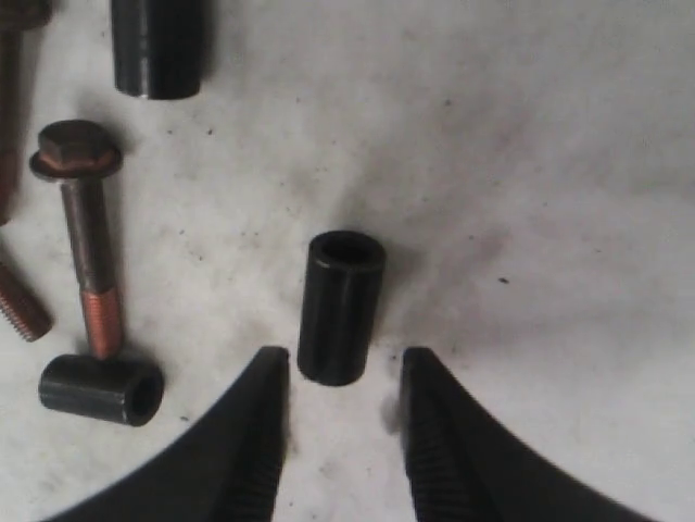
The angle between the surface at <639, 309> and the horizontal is 0 degrees.
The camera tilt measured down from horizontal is 58 degrees.
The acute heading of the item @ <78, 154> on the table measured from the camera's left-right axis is 76 degrees.
